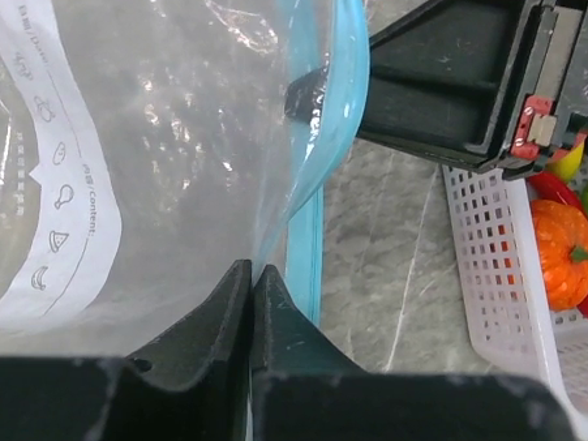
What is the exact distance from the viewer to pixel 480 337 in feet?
1.215

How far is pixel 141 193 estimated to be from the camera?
0.314 meters

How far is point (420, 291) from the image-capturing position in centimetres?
38.3

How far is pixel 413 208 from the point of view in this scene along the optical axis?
0.392m

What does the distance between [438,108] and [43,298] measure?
23.3cm

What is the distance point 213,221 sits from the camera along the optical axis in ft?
1.080

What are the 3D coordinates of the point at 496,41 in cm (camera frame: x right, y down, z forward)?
(7.1, -6.3, 17.9)

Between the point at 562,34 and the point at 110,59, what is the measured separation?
260 mm

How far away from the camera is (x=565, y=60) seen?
158mm

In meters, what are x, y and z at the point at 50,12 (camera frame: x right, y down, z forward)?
(-0.151, -0.129, 0.307)

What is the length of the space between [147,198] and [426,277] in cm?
21.2

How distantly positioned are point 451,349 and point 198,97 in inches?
10.21

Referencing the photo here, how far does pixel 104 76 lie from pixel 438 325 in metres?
0.292

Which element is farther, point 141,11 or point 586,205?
point 586,205

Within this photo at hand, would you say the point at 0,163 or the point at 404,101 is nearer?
the point at 404,101

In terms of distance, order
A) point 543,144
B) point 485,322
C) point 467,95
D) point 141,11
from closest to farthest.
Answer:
point 543,144, point 467,95, point 141,11, point 485,322

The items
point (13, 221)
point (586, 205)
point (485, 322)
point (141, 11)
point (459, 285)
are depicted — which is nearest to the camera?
point (13, 221)

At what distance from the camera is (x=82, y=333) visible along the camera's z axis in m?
0.289

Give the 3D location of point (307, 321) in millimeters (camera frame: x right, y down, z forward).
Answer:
(2, 20, 100)

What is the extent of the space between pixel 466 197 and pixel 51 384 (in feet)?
1.177

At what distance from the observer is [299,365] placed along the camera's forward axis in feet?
0.255

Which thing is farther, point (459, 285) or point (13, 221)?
point (459, 285)

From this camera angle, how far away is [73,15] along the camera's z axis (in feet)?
1.027
